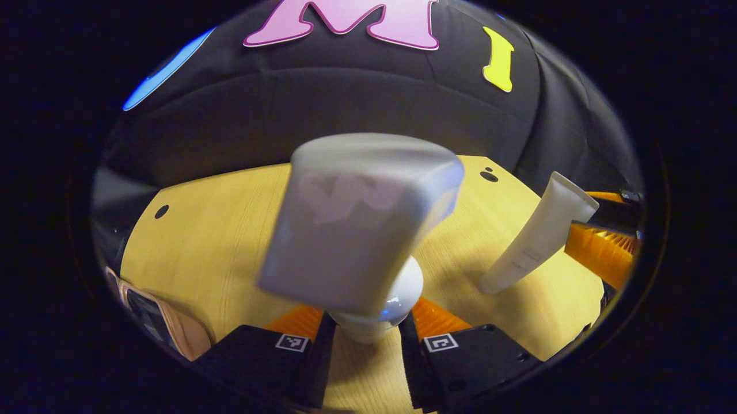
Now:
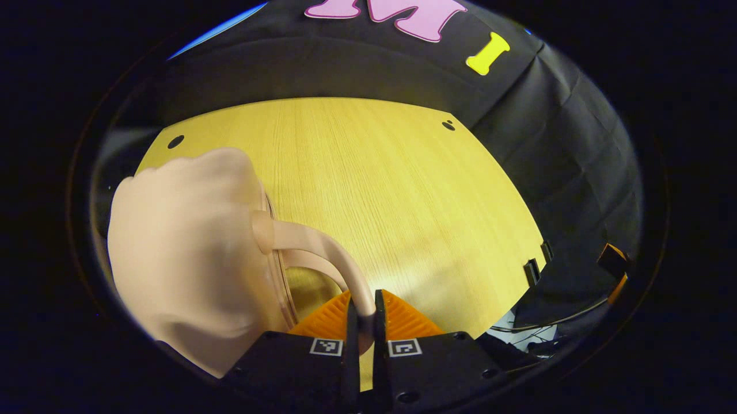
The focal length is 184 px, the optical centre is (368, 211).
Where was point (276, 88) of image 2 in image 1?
[254, 151]
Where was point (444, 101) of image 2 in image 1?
[475, 140]
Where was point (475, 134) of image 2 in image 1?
[518, 175]
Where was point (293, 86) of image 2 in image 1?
[273, 147]
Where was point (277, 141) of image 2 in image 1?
[238, 231]
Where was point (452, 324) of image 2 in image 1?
out of view
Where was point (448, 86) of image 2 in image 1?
[477, 117]
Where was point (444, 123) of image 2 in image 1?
[483, 172]
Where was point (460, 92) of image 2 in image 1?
[493, 124]
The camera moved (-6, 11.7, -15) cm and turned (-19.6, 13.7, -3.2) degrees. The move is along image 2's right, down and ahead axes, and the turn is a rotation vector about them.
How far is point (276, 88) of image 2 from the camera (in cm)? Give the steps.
In image 1: (254, 151)
Lens distortion: too large to triangulate
Depth by eye ≈ 34.6 cm
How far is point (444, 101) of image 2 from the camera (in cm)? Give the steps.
In image 1: (475, 140)
Lens distortion: too large to triangulate
Depth by eye ≈ 56.1 cm
